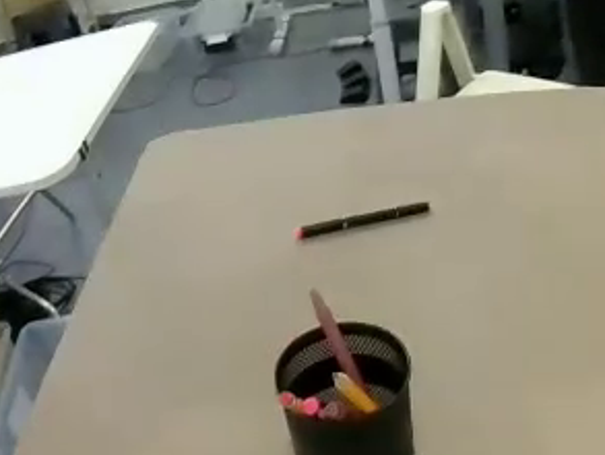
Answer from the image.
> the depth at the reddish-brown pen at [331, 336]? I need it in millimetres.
Maybe 467 millimetres.
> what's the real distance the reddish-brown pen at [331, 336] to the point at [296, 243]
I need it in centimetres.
It's about 26.6 centimetres.
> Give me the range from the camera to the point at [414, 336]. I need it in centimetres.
It's roughly 59.8 centimetres from the lens.
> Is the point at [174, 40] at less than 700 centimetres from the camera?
Yes
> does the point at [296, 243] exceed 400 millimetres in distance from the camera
Yes
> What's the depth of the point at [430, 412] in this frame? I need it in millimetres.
It's about 531 millimetres away.
